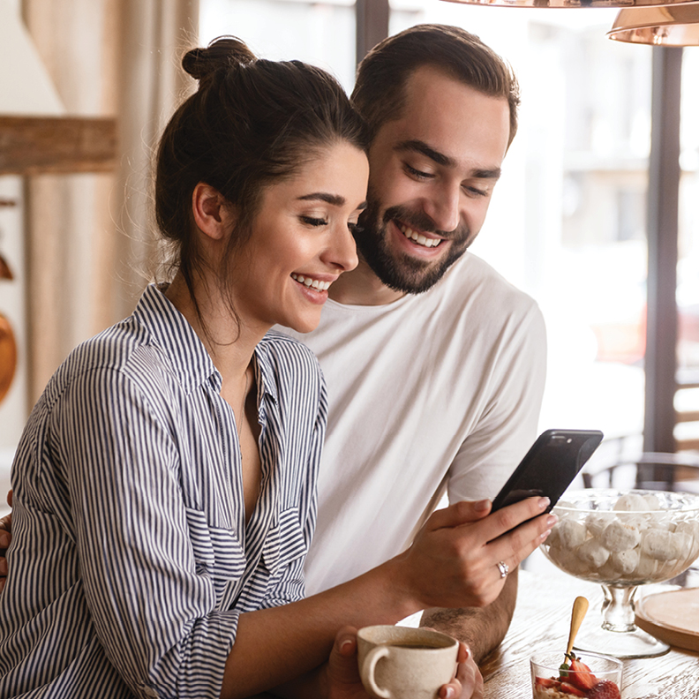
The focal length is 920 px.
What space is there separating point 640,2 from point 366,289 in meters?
0.75

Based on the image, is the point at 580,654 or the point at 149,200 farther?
the point at 149,200

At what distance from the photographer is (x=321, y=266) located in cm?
126

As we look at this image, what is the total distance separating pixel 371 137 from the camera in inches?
59.2

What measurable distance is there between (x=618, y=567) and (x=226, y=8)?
2757 mm

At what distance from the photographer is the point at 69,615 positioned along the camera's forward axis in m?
1.09

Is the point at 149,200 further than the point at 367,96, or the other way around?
the point at 367,96

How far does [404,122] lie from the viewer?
5.33 feet

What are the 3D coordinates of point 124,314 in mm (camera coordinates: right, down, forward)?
(-815, -126, 3328)

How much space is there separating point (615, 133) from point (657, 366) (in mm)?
1115

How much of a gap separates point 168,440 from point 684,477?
3.91 metres

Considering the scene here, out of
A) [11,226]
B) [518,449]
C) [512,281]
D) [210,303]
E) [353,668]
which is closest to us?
[353,668]

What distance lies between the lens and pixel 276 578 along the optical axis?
1268 millimetres

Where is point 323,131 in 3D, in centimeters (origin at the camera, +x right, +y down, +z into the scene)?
(-4, -30, 125)

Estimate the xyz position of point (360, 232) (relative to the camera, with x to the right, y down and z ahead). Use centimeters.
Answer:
(2, -21, 167)

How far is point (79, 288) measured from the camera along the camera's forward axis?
3256 mm

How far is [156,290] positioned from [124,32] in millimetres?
2332

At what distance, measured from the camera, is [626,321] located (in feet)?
14.3

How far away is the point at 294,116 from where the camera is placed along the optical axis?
1.24m

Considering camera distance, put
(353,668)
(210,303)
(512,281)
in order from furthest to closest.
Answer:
1. (512,281)
2. (210,303)
3. (353,668)

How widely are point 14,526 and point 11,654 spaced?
0.16m

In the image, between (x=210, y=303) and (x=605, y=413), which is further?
(x=605, y=413)

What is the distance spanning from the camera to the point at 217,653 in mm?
1058
